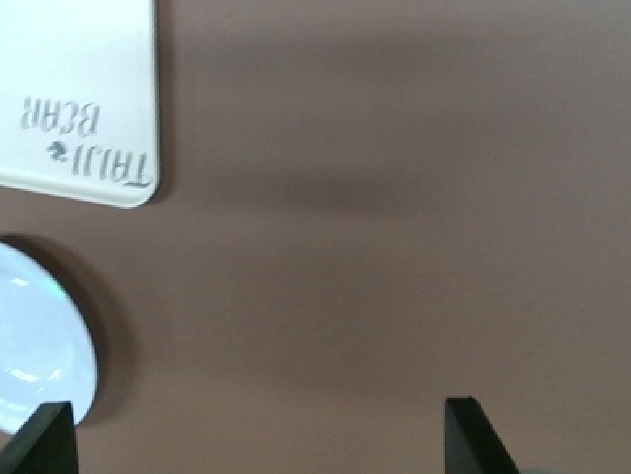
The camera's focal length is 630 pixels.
Prompt: What's the extra depth of the surface at 372,466 beyond the surface at 482,46?
(A) 1.6 cm (B) 7.4 cm (C) 3.4 cm (D) 16.0 cm
Response: D

Prompt: Who's closer to the camera, the surface at 356,44 or the surface at 322,298?
(A) the surface at 322,298 (B) the surface at 356,44
Response: B

Prompt: Assess if the surface at 38,156 is at a larger distance from the camera than the surface at 131,452.
(A) Yes (B) No
Response: B

Prompt: Estimate depth: the surface at 146,405.
(A) 39.8 cm (B) 63.3 cm (C) 100.9 cm
Response: B

